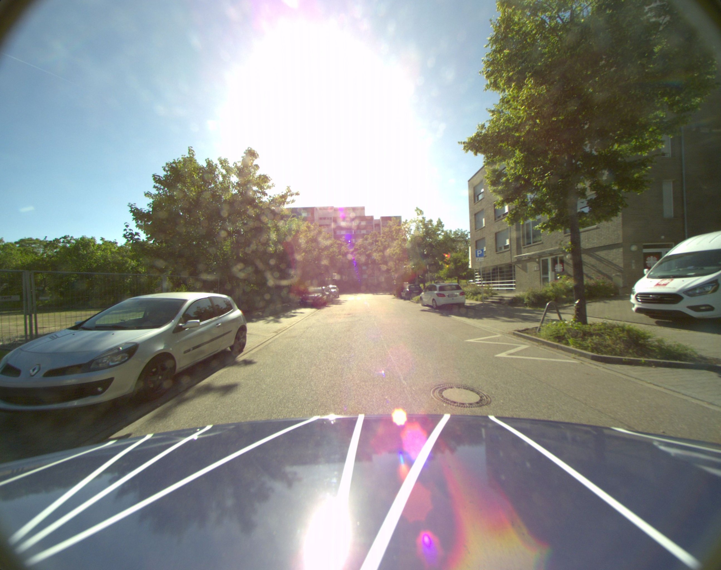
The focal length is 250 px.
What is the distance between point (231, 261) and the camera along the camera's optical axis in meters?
13.9

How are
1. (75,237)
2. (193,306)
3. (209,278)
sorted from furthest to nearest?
1. (75,237)
2. (209,278)
3. (193,306)

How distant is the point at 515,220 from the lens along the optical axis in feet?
24.7

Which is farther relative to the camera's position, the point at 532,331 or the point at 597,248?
the point at 597,248

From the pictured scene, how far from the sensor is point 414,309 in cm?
1600

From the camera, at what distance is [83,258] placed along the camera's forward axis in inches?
1179

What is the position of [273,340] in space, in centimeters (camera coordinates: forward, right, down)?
(819, -285, 170)

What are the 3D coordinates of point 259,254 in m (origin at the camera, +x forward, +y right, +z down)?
(16.94, -6.85, -2.20)

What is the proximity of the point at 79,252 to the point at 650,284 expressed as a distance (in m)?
47.6

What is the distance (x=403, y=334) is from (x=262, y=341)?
179 inches

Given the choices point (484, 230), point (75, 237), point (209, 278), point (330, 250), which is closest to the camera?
point (209, 278)

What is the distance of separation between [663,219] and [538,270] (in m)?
6.26

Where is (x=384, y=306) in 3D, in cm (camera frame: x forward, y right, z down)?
(1864, 168, 134)

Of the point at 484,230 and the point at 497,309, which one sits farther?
the point at 484,230

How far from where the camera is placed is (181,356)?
4112 mm

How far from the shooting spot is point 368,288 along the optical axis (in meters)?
54.8

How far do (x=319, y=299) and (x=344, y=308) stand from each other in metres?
2.66

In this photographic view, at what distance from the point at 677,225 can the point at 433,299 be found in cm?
1173

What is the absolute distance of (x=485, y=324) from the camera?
9690 millimetres

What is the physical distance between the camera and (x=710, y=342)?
5.73m

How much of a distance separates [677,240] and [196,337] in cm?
1961

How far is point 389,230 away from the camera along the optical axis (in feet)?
115

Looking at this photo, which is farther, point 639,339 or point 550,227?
point 550,227
